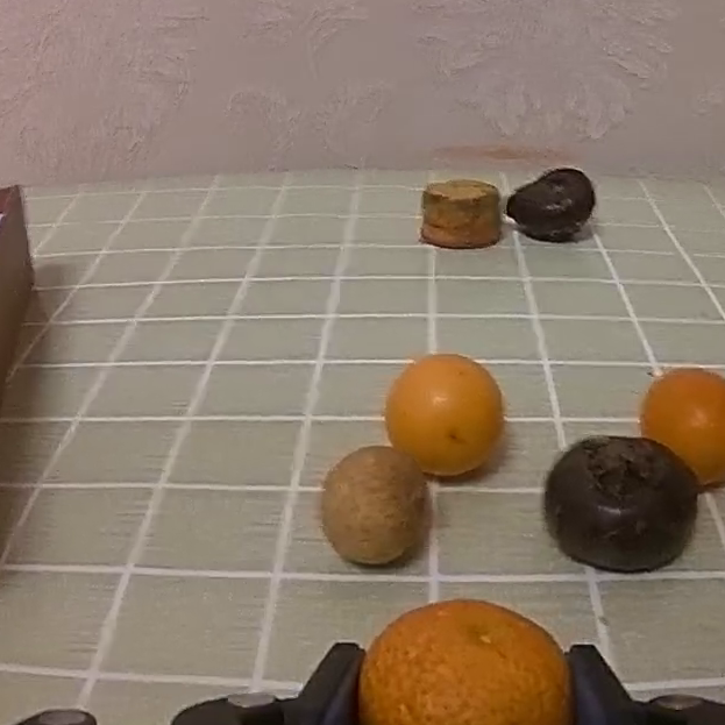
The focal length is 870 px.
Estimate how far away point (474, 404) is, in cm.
22.4
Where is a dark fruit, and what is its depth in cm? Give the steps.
Position in the image: (618, 500)
Edge pixels: (542, 496), (697, 512)
Apparent size = sqrt((697 - 542)^2 + (512 - 496)^2) = 156 px
Physical size: about 3.8 cm
Distance from the camera = focal length * physical size / apparent size = 870 * 3.8 / 156 = 21.2 cm
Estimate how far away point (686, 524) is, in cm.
20.7
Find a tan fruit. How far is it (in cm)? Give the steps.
Position in the image: (375, 504)
Edge pixels: (374, 446), (374, 568)
Apparent size = 568 - 446 = 122 px
Physical size: about 2.8 cm
Distance from the camera = focal length * physical size / apparent size = 870 * 2.8 / 122 = 20.0 cm
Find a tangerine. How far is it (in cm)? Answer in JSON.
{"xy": [464, 710], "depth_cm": 12.5}
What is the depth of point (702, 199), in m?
0.447
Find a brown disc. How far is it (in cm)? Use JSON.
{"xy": [461, 213], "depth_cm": 36.1}
